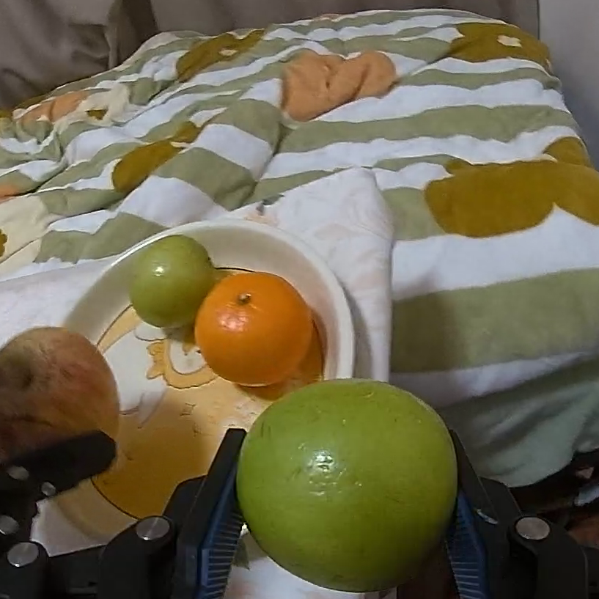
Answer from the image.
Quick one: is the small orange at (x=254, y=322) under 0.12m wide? Yes.
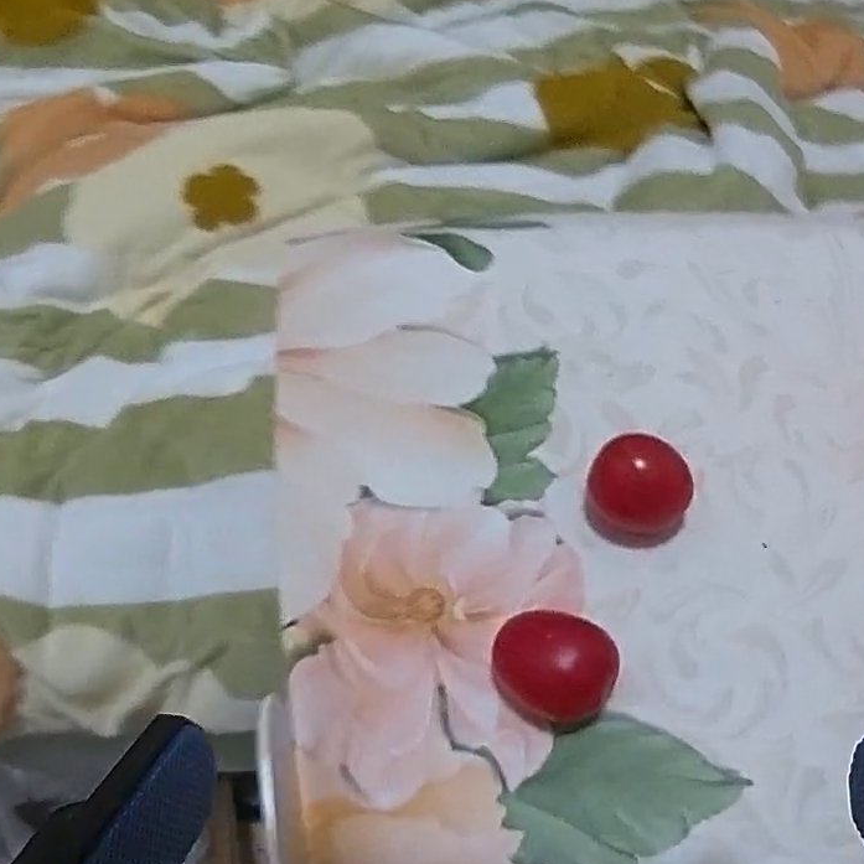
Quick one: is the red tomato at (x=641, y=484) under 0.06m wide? Yes.
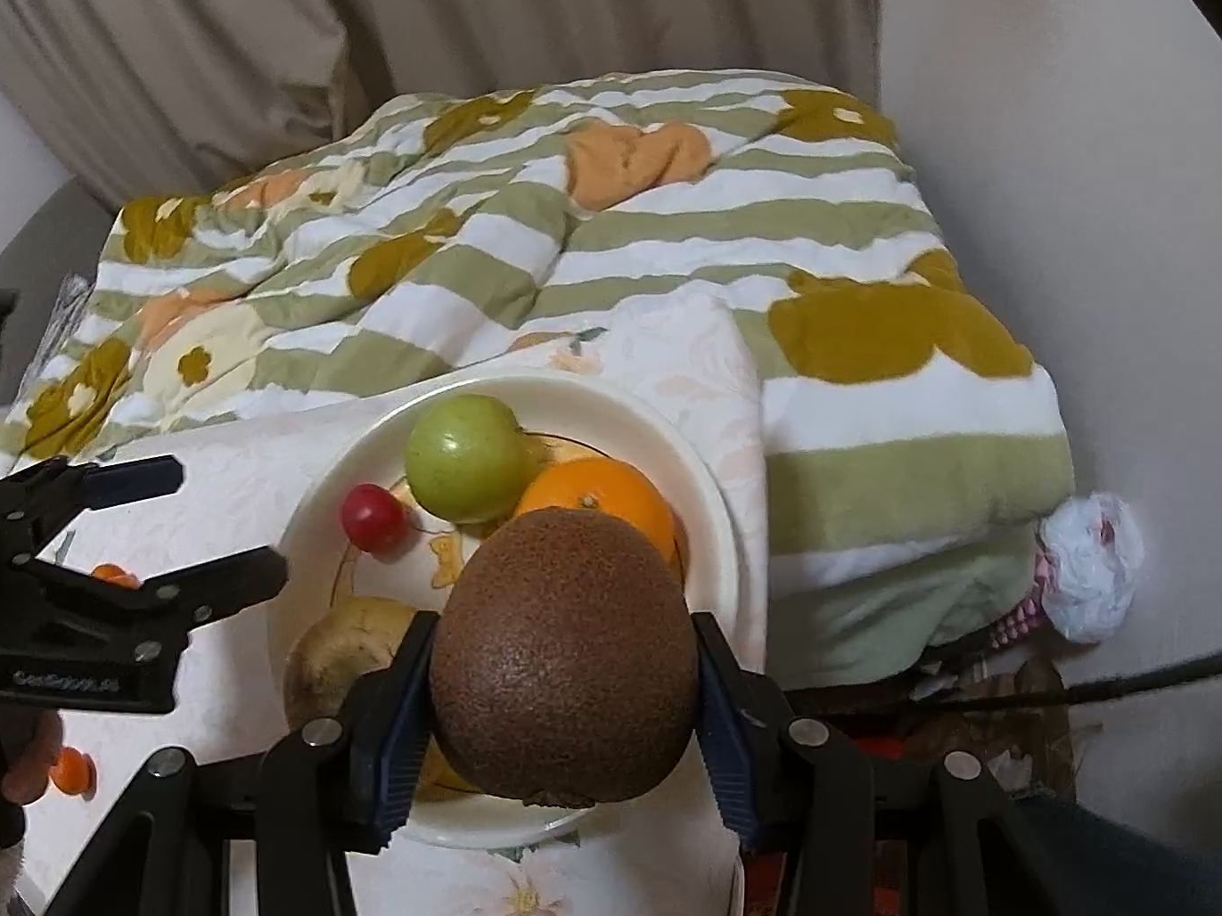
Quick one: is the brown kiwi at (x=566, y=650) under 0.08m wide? Yes.
